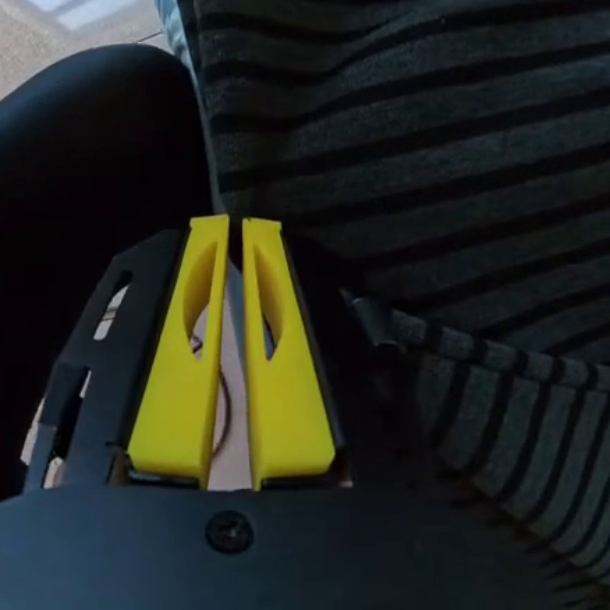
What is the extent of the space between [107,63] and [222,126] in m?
0.089

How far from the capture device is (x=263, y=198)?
199 millimetres

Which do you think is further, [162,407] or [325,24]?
[325,24]

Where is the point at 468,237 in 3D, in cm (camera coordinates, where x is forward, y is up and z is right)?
(20.4, 3.4, 9.0)

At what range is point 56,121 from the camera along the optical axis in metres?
0.173

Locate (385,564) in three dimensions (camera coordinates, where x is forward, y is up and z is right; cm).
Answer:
(5.0, -3.7, 1.3)

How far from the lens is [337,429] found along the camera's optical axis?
0.071m

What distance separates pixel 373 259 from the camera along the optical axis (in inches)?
8.25

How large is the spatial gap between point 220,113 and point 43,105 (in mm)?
107

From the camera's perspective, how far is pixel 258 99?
0.192 m

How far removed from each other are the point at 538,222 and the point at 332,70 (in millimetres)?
145

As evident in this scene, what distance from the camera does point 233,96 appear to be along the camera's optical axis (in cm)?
18.9

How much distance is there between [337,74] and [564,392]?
23.7 cm

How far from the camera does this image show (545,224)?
0.201 metres

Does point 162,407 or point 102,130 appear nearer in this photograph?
point 162,407

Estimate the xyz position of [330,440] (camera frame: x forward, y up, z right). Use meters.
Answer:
(0.070, -0.024, 0.005)

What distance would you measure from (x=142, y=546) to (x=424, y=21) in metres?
0.255

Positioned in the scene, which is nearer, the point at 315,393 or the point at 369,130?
the point at 315,393

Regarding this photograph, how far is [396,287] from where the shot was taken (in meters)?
0.213

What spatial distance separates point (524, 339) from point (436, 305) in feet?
0.201

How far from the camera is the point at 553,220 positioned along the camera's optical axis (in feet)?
0.656
